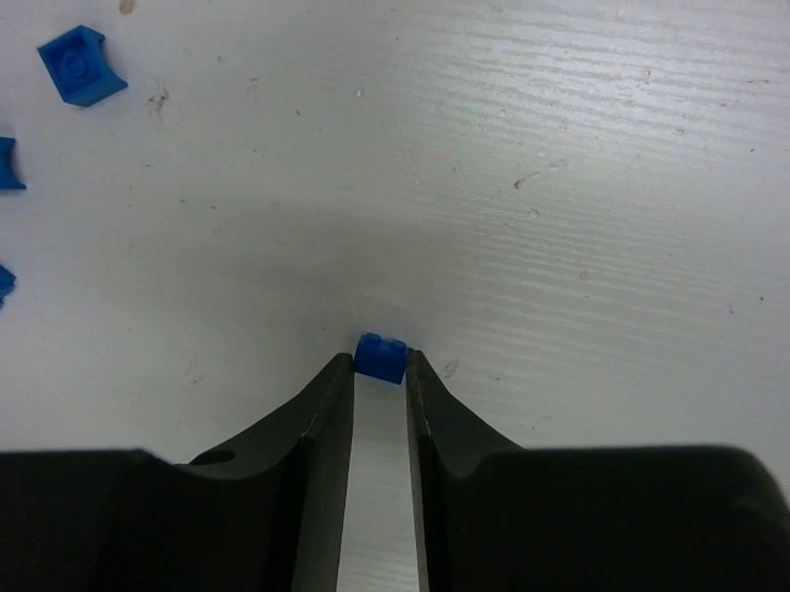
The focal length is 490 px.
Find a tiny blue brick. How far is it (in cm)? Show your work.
Position in the image: (380, 358)
Endpoints: (375, 377), (386, 338)
Span in pixels = sqrt((386 - 375)^2 + (377 - 338)^2) = 41 px
Physical span ≈ 1.2 cm
Depth = focal length * physical span / span in pixels = 490 * 1.2 / 41 = 14.3 cm
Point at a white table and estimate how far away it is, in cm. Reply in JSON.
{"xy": [593, 185], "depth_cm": 13.9}
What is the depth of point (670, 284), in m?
0.143
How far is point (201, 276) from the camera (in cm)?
15.6
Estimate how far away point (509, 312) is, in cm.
15.0
